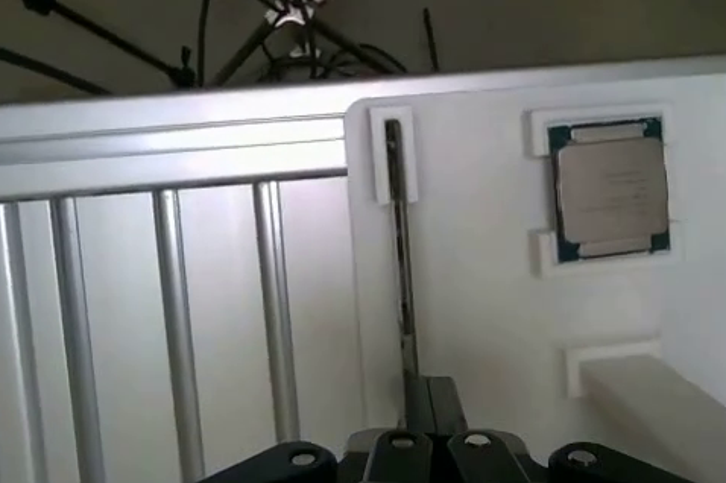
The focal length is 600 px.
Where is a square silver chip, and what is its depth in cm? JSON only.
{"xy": [608, 189], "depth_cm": 22.7}
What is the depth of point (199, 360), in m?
0.238
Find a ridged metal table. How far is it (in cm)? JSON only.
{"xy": [111, 315], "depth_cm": 23.4}
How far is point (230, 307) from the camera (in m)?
0.238
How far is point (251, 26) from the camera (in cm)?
106.0
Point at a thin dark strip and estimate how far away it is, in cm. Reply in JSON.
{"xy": [400, 254], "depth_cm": 22.2}
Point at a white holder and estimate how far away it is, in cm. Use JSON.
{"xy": [703, 315], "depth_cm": 24.5}
